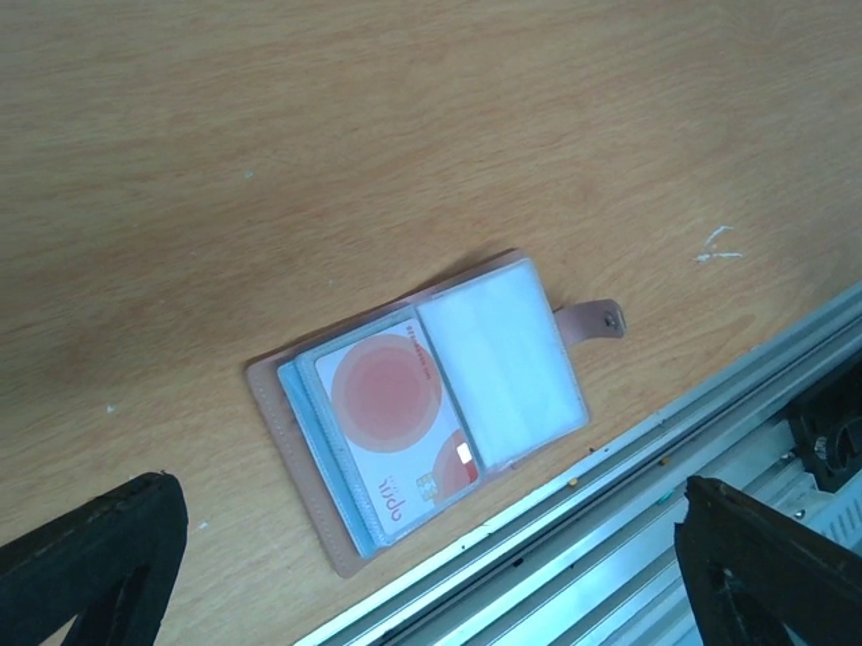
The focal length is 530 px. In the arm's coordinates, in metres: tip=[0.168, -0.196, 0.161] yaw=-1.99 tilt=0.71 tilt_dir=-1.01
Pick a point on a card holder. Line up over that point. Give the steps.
Card holder: pixel (399, 409)
Where the gripper would land: (285, 431)
Error right in the image ≈ 0.049 m
Error up in the image ≈ 0.010 m
Image right, in the arm's axes = (cos(yaw), sin(yaw)) = (cos(-1.99), sin(-1.99)) = (-0.407, -0.913)
Image up, in the arm's axes = (-sin(yaw), cos(yaw)) = (0.913, -0.407)
Move = error right * image right + error up * image up = 0.049 * (-0.407, -0.913) + 0.010 * (0.913, -0.407) = (-0.011, -0.049) m
Target = tip + move = (0.168, -0.196) + (-0.011, -0.049) = (0.157, -0.245) m
Distance to move = sqrt((-0.011)^2 + (-0.049)^2) = 0.050 m
Lined up before the move (within 0.02 m)? 0.050 >= 0.02, so no
